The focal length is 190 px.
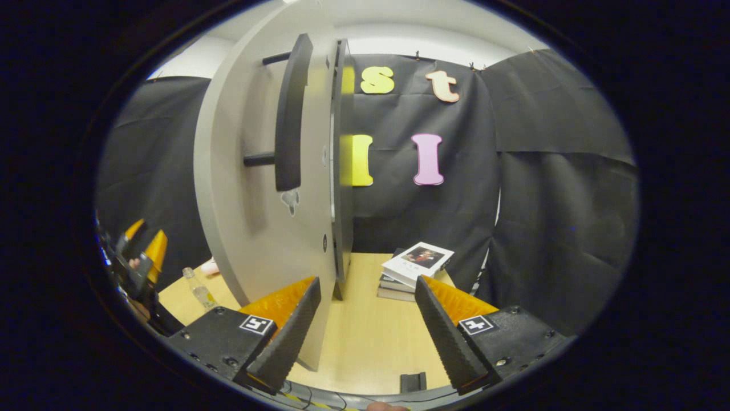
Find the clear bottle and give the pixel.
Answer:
[197,288]

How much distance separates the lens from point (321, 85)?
0.738ft

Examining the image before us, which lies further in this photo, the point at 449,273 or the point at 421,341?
the point at 449,273

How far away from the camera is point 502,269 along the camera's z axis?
60.9cm

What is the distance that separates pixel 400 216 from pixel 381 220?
7.6 cm

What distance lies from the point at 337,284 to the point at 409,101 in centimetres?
80.9

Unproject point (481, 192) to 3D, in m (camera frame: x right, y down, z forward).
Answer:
(0.474, -0.084, 0.649)

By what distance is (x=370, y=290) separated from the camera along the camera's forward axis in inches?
20.74

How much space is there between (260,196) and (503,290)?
94.4 cm

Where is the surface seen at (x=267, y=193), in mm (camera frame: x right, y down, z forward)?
(-74, -14, 122)

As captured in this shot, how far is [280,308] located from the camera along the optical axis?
3.41 inches

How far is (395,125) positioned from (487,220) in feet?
1.949

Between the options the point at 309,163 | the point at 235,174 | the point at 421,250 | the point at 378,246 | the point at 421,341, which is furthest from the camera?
the point at 378,246

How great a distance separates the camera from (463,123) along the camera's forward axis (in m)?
0.610

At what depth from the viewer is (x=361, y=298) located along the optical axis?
0.491m

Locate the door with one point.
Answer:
[256,216]

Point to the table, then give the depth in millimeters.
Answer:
(365,337), 341 millimeters

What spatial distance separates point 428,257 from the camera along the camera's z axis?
1.735 feet

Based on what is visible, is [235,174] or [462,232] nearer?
[235,174]

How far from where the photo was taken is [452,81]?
22.81 inches
